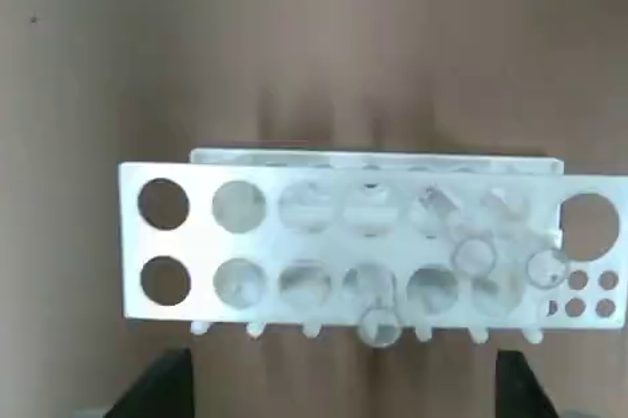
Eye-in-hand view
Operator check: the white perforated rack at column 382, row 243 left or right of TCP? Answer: right
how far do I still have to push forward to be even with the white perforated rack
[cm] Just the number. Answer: 7
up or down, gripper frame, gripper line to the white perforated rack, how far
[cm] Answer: 2 up
